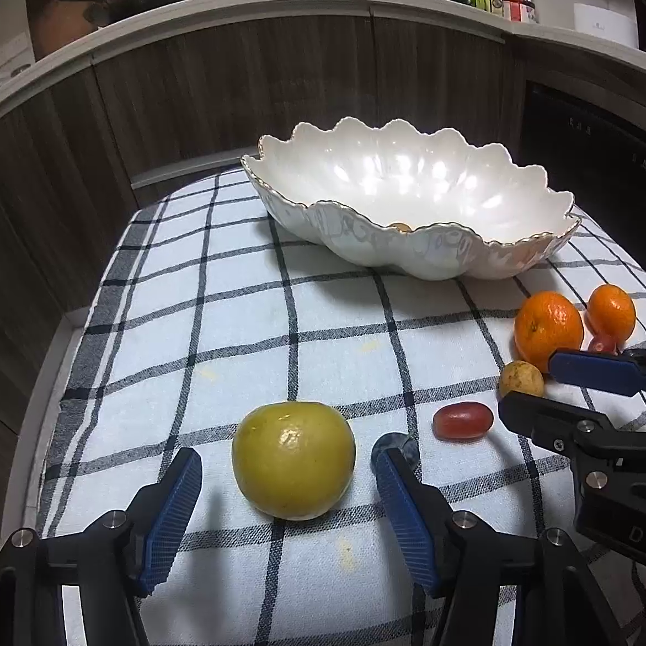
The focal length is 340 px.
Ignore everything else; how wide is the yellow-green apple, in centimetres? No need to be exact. Something like 4 cm.
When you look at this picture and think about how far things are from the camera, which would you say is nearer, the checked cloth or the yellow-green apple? The yellow-green apple sits closer.
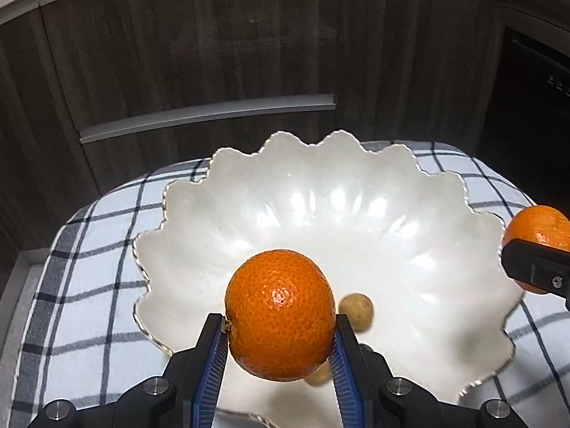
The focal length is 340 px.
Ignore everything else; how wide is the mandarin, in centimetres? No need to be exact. Something like 4 cm.
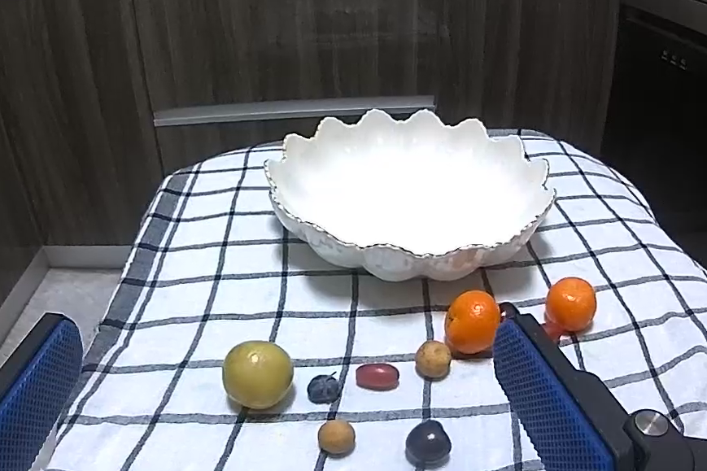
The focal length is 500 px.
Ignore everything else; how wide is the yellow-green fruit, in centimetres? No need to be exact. Something like 5 cm.
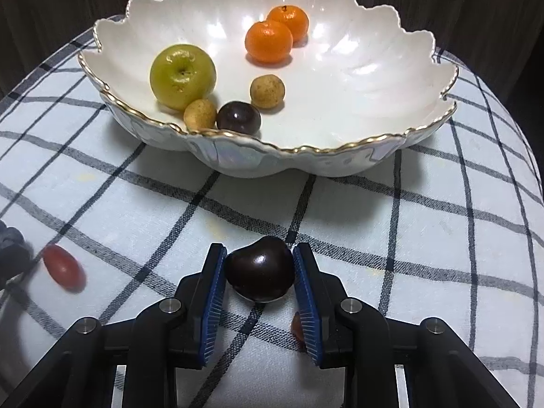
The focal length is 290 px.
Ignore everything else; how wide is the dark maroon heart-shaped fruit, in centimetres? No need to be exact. Something like 3 cm.
